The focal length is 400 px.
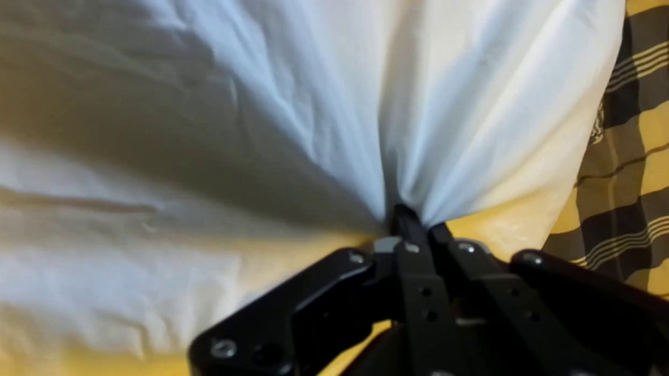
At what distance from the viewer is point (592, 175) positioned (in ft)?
2.202

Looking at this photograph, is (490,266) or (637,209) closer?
(490,266)

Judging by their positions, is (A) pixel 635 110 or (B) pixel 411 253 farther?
(A) pixel 635 110

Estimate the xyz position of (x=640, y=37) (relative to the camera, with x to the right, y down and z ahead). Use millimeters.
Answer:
(475, -233, 614)

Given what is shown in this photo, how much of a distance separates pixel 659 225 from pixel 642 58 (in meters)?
0.330

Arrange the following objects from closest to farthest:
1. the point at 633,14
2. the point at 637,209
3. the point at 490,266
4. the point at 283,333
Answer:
1. the point at 283,333
2. the point at 490,266
3. the point at 633,14
4. the point at 637,209

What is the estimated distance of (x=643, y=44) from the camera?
61.8 centimetres

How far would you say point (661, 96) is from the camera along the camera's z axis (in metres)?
0.653

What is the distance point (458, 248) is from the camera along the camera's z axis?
0.410 ft

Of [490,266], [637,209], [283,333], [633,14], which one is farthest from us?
[637,209]

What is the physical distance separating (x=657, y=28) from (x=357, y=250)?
74.3 centimetres

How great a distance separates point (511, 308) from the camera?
0.090m

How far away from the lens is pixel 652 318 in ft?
0.304

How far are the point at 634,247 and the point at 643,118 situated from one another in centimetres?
25.0

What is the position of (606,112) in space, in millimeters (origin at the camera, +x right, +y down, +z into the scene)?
(439, -122, 639)

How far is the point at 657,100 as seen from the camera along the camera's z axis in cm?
65.5

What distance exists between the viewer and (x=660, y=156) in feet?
2.312

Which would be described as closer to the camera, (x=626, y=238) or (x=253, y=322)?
(x=253, y=322)

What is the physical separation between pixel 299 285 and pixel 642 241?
2.881 feet

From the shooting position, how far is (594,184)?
2.221 ft

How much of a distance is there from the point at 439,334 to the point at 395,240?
0.198 ft

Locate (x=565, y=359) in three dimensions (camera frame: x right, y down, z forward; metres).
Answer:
(0.042, 0.031, 0.072)

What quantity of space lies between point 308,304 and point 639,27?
2.455ft
